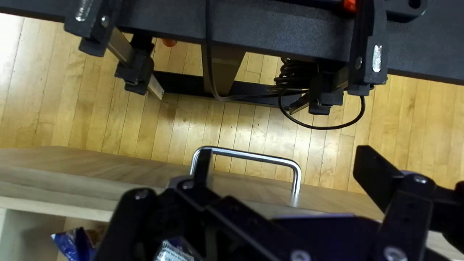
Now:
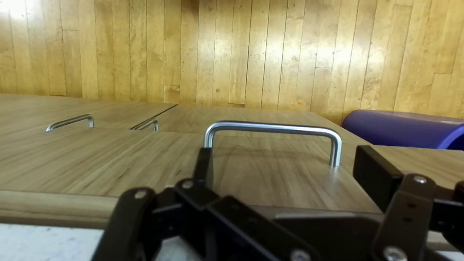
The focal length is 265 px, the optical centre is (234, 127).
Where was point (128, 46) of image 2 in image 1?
[101, 143]
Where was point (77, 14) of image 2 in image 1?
[56, 109]
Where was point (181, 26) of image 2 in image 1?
[155, 131]
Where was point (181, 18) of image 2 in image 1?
[157, 124]
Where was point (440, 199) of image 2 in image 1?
on the gripper
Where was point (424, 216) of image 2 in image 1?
on the gripper
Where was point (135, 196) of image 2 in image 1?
on the gripper
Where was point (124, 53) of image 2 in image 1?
[96, 149]
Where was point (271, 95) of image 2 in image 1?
hidden
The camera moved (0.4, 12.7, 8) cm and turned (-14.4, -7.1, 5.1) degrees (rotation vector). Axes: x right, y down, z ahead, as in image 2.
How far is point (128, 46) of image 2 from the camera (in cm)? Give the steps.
In image 1: (101, 143)
Lens distortion: small
With the camera's turn undone = (101, 143) rotated by (14.4, 7.1, -5.1) degrees = (138, 87)
Parallax in y = 87 - 46 = 41 px
Pixels from centre = 87 - 127 = -40 px
Depth = (focal length * move down - pixels from centre * move ahead) / parallax = (265 * 12.7 - (-40) * 8) / 41 = (3365.5 - (-320)) / 41 = 3685.5 / 41 = 89.9 cm
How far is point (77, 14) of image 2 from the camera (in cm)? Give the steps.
In image 1: (56, 109)
Lens distortion: small
With the camera's turn undone = (56, 109) rotated by (14.4, 7.1, -5.1) degrees = (91, 58)
Parallax in y = 58 - 14 = 44 px
Pixels from centre = 58 - 127 = -69 px
Depth = (focal length * move down - pixels from centre * move ahead) / parallax = (265 * 12.7 - (-69) * 8) / 44 = (3365.5 - (-552)) / 44 = 3917.5 / 44 = 89.0 cm
